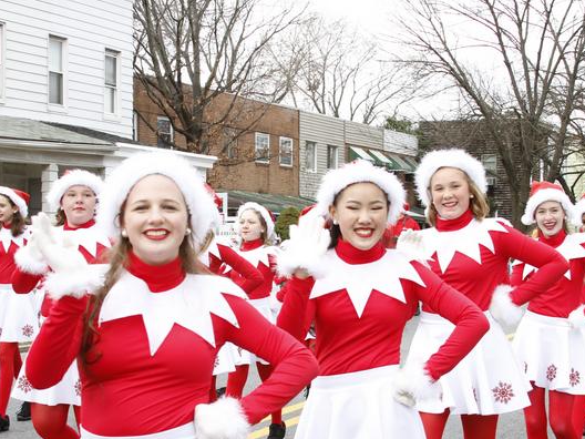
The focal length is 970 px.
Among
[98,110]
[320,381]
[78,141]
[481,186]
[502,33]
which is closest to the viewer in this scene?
[320,381]

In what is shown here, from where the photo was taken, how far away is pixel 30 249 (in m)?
2.86

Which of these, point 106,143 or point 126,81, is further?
point 126,81

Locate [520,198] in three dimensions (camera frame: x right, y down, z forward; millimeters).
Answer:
(9286, -831, 39459)

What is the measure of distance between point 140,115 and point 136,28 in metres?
2.80

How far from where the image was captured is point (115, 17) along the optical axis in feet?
82.0

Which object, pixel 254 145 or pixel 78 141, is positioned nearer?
pixel 78 141

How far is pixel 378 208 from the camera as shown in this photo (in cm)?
396

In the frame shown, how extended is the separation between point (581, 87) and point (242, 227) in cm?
3057

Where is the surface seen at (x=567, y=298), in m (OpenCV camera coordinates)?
(1.77, 0.51, 6.18)

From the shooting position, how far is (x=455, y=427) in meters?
8.57

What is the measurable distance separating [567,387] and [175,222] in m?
3.59

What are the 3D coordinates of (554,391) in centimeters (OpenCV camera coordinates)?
(161, 106, 587)

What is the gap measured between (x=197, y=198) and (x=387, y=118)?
2112 inches

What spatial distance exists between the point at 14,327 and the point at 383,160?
1397 inches

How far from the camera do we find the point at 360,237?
393 cm

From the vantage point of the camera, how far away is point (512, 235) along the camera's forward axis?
4.96 meters

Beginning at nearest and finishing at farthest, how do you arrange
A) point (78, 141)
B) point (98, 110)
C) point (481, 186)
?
point (481, 186) < point (78, 141) < point (98, 110)

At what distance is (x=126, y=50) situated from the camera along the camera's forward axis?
998 inches

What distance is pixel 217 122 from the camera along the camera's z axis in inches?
1260

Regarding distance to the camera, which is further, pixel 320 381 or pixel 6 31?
pixel 6 31

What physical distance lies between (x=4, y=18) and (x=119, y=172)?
784 inches

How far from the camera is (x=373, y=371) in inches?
148
